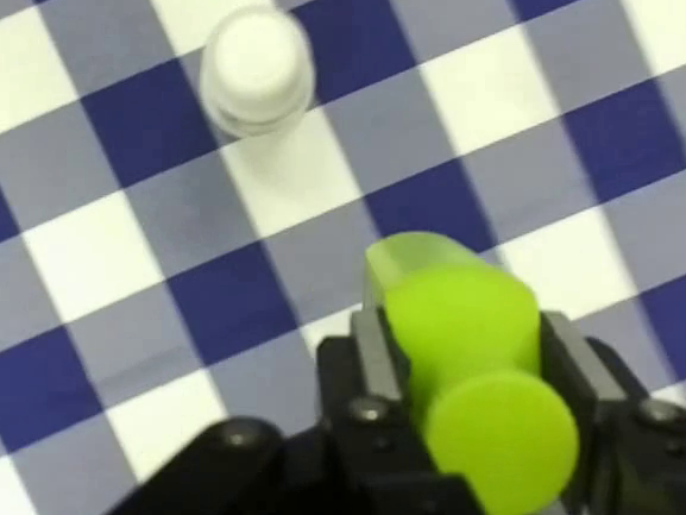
Query: Checking: how far is the round lime cap @ <503, 445> from my camera right now?
Result: Its depth is about 0.137 meters.
Query: Checking: how far is the round lime cap @ <503, 445> from the surface at <255, 302>?
Result: It's about 0.226 meters.
Query: How far does the surface at <278, 460> lie from the point of view of this shot?
Result: Maybe 0.117 meters.
